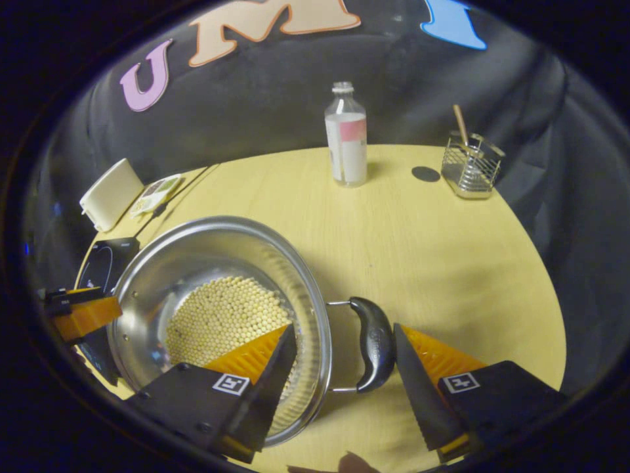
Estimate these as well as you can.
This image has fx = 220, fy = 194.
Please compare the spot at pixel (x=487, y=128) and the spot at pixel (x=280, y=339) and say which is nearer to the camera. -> spot at pixel (x=280, y=339)
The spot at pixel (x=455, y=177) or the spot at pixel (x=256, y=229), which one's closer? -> spot at pixel (x=256, y=229)
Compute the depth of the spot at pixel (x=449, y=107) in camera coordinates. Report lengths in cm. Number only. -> 29.9
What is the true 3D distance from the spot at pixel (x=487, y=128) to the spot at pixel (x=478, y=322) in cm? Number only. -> 48.5
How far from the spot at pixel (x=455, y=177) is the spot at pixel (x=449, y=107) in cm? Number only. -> 21.9
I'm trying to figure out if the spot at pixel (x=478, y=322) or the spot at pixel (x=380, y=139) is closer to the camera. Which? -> spot at pixel (x=478, y=322)
